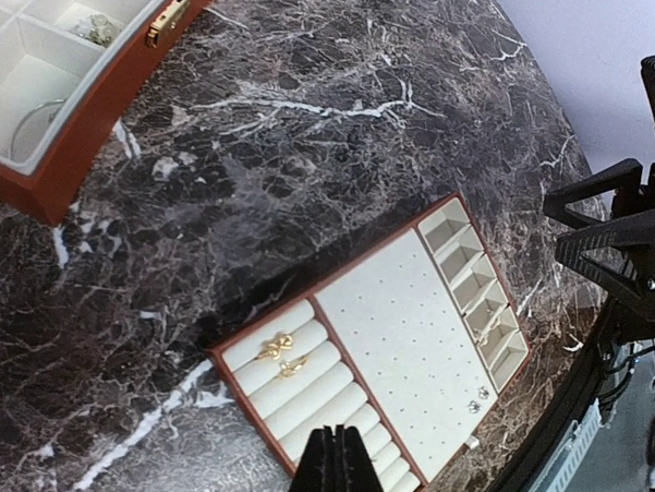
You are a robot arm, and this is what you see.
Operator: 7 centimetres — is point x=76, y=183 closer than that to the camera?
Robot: No
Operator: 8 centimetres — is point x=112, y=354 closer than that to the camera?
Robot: No
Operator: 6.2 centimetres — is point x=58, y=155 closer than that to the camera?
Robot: No
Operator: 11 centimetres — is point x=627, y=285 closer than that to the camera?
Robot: No
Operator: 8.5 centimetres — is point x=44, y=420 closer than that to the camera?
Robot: No
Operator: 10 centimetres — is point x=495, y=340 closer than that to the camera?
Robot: No
